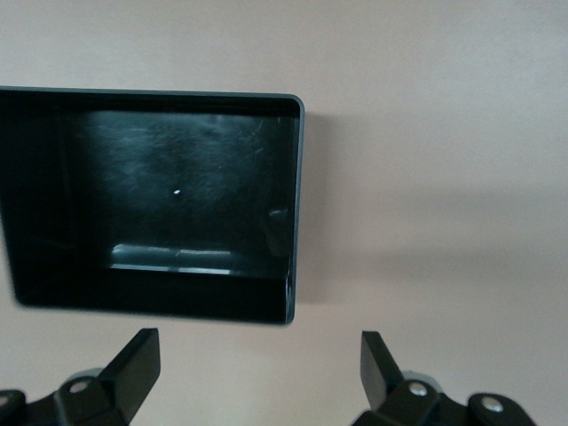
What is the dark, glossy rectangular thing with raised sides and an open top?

It is an empty black tray or bin.

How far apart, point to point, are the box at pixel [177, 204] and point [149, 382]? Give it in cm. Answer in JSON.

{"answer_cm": 32.1}

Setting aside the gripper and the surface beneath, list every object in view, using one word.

Tray

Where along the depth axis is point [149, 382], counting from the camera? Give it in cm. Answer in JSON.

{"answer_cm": 14.2}

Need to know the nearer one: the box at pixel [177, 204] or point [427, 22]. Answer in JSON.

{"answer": "point [427, 22]"}

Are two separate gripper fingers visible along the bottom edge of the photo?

Yes, two are visible.

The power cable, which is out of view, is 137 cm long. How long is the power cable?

The power cable is 137 cm long.

